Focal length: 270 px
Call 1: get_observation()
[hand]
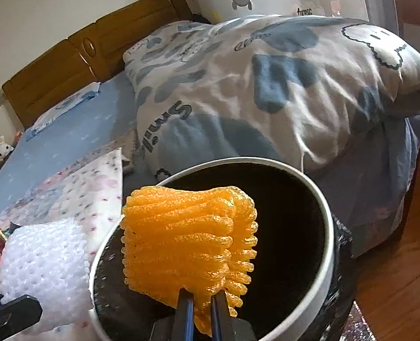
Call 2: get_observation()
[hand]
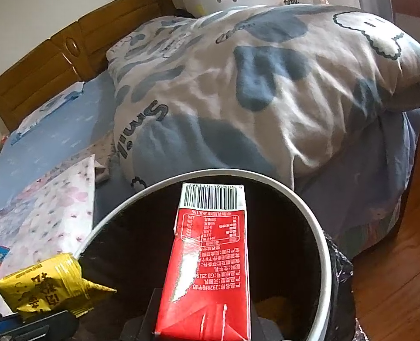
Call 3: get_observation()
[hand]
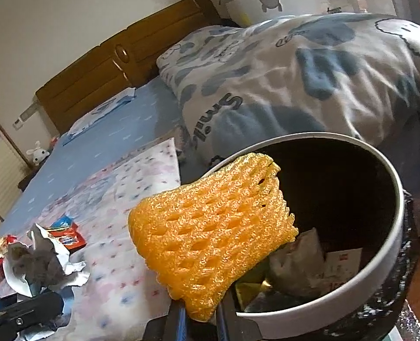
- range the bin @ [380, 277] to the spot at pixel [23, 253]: 23.3 cm
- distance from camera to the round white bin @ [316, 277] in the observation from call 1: 13.4 cm
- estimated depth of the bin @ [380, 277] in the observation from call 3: 12.4 cm
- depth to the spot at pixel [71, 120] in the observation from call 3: 228.8 cm
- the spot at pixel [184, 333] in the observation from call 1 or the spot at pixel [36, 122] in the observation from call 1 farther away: the spot at pixel [36, 122] in the observation from call 1
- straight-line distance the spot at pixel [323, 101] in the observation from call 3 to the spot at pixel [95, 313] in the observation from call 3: 38.6 cm
